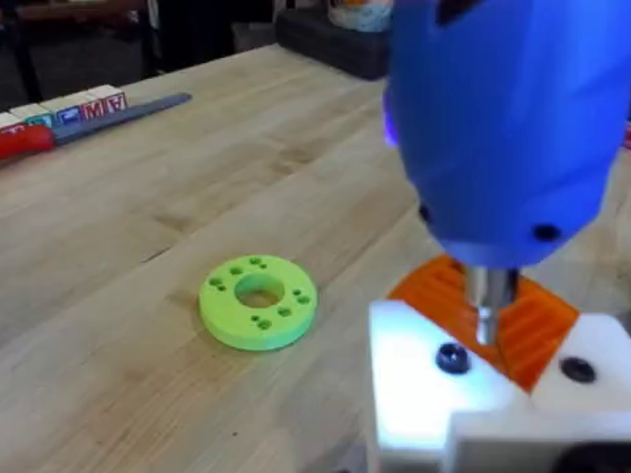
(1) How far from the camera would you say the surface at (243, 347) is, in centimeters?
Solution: About 34.4 centimeters from the camera.
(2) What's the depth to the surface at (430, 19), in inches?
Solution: Close to 2.8 inches.
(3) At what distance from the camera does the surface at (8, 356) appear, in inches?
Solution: Its depth is about 13.1 inches.
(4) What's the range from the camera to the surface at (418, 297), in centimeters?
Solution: The depth is 13.0 centimeters.
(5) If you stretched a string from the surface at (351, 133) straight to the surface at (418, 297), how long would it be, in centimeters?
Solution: About 54.4 centimeters, straight-line.
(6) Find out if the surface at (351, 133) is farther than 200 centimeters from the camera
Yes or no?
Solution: No
